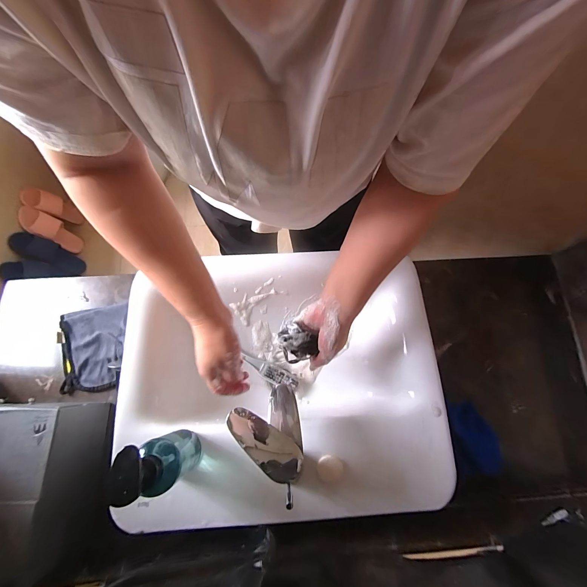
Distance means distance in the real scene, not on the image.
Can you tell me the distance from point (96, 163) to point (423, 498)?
61.2cm

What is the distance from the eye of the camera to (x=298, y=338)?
0.48 m

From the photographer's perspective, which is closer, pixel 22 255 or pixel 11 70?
pixel 11 70

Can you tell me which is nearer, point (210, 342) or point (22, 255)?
point (210, 342)

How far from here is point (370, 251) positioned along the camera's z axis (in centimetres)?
36.7

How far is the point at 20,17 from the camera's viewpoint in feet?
0.50

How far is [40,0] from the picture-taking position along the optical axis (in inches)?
5.99

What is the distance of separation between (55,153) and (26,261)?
132.7 cm

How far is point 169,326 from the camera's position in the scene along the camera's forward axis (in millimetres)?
521

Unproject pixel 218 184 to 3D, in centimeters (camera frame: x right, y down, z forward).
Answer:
(-7.4, -10.8, 27.6)

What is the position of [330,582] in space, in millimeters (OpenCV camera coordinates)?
(43, 338, 326)

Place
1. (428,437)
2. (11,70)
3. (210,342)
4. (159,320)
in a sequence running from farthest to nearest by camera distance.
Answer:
(159,320) > (428,437) > (210,342) > (11,70)

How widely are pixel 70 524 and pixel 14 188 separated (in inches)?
57.34

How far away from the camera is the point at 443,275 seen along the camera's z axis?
64.3 centimetres

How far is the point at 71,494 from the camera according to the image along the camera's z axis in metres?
0.45

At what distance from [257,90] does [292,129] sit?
1.42 inches

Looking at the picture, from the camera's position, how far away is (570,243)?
2.007 feet

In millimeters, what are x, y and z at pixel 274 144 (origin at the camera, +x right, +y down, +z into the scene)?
(-15, -120, 226)

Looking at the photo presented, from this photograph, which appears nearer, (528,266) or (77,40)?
(77,40)

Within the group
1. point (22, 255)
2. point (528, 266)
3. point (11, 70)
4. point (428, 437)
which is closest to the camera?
point (11, 70)

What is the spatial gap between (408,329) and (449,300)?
0.16 metres

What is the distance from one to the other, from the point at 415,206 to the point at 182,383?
0.47 meters

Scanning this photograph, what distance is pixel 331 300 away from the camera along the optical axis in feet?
1.40
